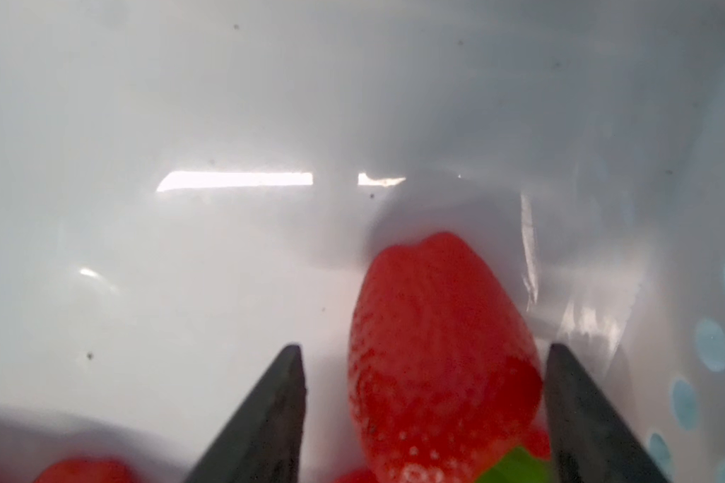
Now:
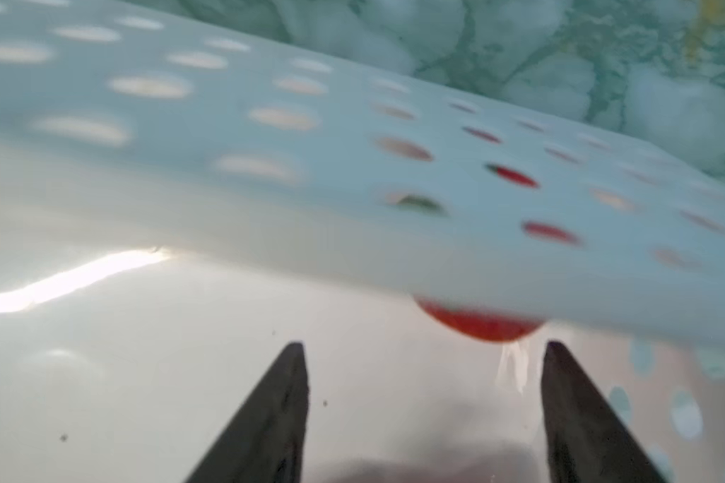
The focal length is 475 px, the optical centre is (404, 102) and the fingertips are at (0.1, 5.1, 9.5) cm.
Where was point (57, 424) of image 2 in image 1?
[82, 342]
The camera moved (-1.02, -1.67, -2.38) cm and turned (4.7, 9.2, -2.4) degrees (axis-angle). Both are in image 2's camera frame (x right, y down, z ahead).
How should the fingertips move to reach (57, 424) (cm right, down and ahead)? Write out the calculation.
In image 1: (82, 342)
Lens distortion: small
With the camera's turn undone = (82, 342) rotated by (-4.7, -9.2, 2.4) degrees = (-79, 415)
Disparity in x = -79 - 57 = -136 px
Pixels from centre = -79 - 404 = -483 px
Depth = (focal length * move right - pixels from centre * move ahead) / disparity = (475 * (-1.02) - (-483) * (-2.38)) / (-136) = (-484.5 - 1149.54) / (-136) = -1634.04 / (-136) = 12.0 cm
Right of the camera: about -8.8 cm
Down from the camera: about 7.6 cm
From the fingertips = (right, down, depth) - fingertips = (-8.8, 7.6, 12.0) - (0.1, 5.1, 9.5) = (-8.9, 2.5, 2.5) cm
Between the fingers? no
